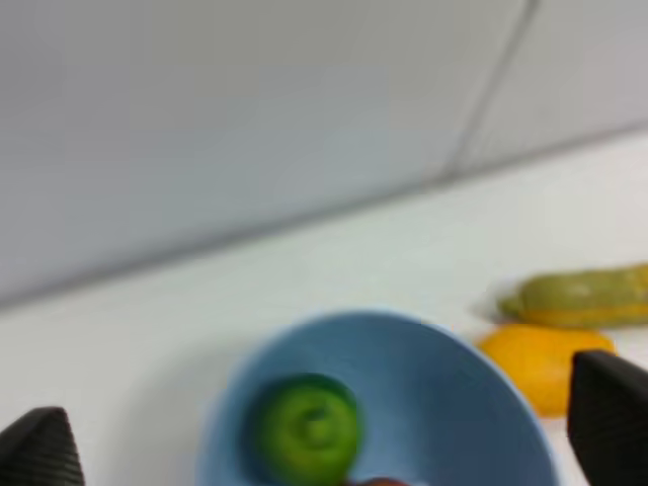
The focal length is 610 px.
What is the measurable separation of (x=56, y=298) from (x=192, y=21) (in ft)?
0.64

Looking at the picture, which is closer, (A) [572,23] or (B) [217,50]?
(B) [217,50]

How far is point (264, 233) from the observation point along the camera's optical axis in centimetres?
41.6

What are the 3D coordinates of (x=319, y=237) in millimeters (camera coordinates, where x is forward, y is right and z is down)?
(417, -2, -1)

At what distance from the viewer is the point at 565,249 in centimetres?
45.6

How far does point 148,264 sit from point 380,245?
154 millimetres

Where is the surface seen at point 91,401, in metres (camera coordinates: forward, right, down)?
(0.344, -0.128, 0.090)

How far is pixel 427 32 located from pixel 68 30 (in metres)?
0.17

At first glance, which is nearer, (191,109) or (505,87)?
(191,109)

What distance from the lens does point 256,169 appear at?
0.36m

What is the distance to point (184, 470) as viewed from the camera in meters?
0.34

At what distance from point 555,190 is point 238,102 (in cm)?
28.3

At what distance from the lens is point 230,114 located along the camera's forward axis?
31.4 cm

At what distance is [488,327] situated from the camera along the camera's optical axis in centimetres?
41.0

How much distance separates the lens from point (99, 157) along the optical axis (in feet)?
1.00

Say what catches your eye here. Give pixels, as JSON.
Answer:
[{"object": "bowl", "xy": [446, 396]}]

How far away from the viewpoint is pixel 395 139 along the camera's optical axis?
39.8 cm
